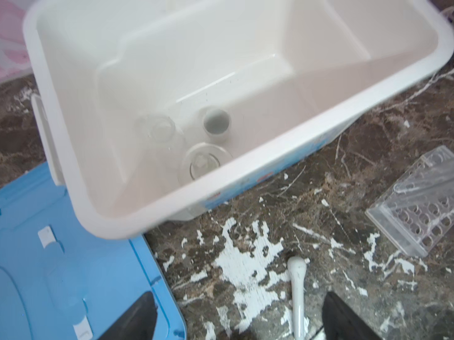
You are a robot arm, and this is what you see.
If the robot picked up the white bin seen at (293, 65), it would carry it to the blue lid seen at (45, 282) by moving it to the left in the frame.
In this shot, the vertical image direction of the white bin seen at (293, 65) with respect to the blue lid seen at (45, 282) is up.
